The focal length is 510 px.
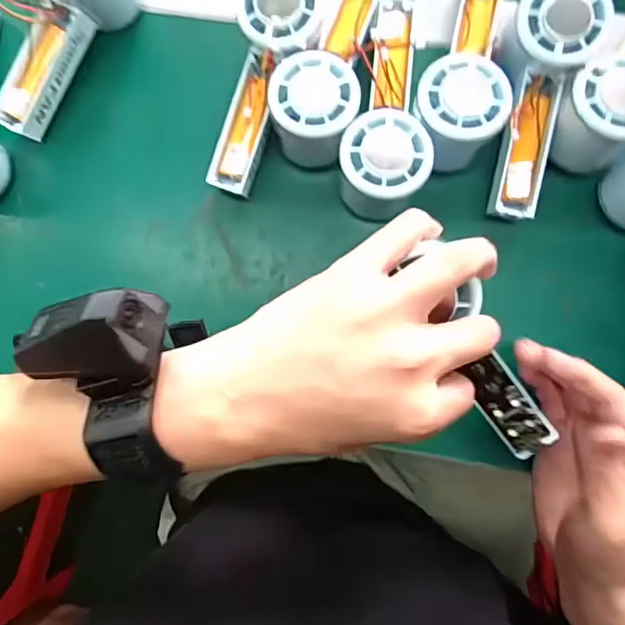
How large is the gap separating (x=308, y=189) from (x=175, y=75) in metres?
0.141

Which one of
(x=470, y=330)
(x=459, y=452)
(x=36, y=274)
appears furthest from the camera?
(x=459, y=452)

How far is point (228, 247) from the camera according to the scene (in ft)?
1.224

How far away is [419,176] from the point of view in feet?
1.026

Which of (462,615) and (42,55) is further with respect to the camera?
(42,55)

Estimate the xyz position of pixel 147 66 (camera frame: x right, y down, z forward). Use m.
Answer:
(-0.128, -0.191, 0.385)

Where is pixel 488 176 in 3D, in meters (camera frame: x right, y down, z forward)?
(0.129, -0.100, 0.371)

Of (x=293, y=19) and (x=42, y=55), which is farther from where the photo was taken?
(x=42, y=55)

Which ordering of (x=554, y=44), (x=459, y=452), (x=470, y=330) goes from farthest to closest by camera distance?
1. (x=459, y=452)
2. (x=554, y=44)
3. (x=470, y=330)

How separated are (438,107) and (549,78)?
85 mm

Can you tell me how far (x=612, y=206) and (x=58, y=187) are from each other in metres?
0.402

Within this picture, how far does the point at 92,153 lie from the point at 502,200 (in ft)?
1.005

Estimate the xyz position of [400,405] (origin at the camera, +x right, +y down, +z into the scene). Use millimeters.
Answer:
(34, 36, 201)

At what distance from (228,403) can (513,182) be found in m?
0.245

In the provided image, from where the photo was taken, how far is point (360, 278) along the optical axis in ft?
0.742

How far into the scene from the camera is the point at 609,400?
0.985ft

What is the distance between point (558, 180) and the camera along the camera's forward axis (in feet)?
1.251

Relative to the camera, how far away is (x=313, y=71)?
0.315 meters

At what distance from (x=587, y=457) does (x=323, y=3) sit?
312 millimetres

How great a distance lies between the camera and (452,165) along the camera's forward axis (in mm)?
371

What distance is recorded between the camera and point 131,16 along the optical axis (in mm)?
369

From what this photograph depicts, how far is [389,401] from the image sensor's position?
0.662 ft
